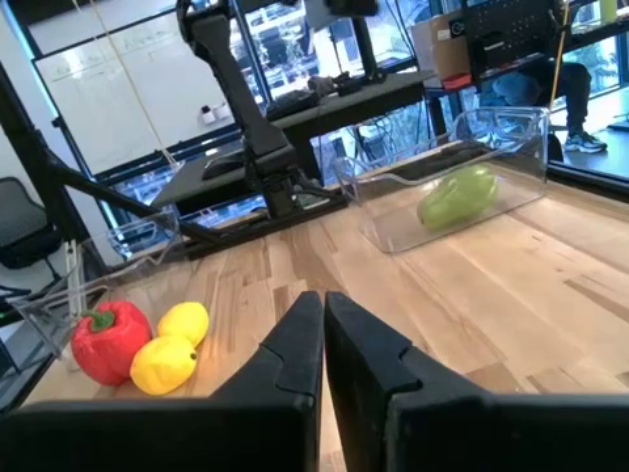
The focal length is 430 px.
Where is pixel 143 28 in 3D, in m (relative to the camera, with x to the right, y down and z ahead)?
(-1.227, -1.488, 2.974)

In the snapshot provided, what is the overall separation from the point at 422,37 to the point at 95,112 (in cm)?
236.2

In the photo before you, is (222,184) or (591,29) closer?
(222,184)

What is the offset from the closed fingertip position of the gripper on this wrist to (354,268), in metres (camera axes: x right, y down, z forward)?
(0.046, 0.022, 0.435)

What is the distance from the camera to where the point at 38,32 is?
3.02m

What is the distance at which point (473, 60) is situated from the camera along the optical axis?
84.83 inches

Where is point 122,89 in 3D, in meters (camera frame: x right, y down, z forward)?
(-1.423, -1.082, 3.066)

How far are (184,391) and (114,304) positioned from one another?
0.423 ft

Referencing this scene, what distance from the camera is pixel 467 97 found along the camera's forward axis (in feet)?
8.15

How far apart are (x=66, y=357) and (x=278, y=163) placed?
0.43m

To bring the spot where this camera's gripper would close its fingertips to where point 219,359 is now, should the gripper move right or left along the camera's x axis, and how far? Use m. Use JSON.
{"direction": "left", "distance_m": 0.104}

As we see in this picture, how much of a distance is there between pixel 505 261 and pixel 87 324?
44.3 centimetres

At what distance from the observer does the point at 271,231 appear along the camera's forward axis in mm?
765

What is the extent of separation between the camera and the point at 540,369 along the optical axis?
1.027 feet

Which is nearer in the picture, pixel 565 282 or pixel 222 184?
pixel 565 282

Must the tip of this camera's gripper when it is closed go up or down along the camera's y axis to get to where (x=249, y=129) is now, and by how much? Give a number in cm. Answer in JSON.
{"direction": "up", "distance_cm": 19.8}

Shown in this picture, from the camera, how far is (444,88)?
86.98 inches

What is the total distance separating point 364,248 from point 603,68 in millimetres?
3507

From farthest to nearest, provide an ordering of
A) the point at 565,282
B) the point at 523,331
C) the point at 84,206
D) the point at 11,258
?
1. the point at 11,258
2. the point at 84,206
3. the point at 565,282
4. the point at 523,331

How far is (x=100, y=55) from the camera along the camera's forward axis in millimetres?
2977

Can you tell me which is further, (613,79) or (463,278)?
(613,79)

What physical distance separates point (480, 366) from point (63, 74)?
11.555ft

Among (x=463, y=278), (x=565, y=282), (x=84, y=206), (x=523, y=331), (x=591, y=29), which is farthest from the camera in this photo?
(x=591, y=29)

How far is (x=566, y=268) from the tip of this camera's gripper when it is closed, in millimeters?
383

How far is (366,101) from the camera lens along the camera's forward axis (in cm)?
109.8

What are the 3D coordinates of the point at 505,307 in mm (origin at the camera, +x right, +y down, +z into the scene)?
(168, 63, 388)

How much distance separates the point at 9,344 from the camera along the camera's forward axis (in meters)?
2.83
